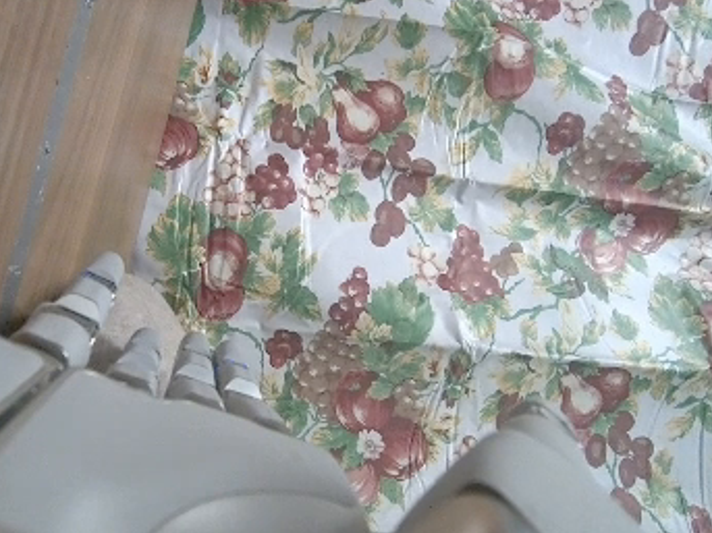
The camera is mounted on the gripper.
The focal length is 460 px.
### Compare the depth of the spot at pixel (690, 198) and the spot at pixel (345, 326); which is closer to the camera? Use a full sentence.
Of the spot at pixel (345, 326) and the spot at pixel (690, 198), the one nearer the lens is the spot at pixel (345, 326).

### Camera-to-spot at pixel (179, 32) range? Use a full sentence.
The spot at pixel (179, 32) is at a depth of 47.2 centimetres.

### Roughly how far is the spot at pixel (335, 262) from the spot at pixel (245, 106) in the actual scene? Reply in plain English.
Straight-line distance, the spot at pixel (335, 262) to the spot at pixel (245, 106): 20.0 centimetres.

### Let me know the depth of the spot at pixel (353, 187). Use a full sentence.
The z-distance from the camera to the spot at pixel (353, 187) is 56.2 centimetres.

